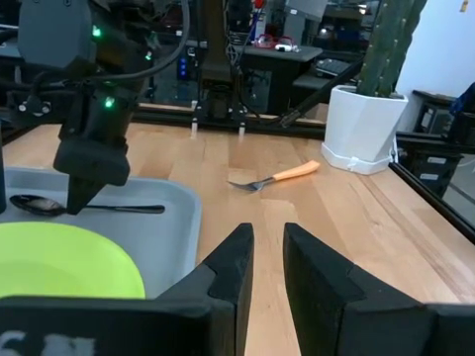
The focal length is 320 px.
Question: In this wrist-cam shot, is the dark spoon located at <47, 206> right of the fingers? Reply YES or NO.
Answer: NO

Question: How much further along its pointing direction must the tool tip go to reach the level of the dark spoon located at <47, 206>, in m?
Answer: 0.260 meters forward.

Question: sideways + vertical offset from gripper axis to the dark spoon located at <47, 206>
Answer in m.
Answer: 0.244 meters left; 0.107 meters down.

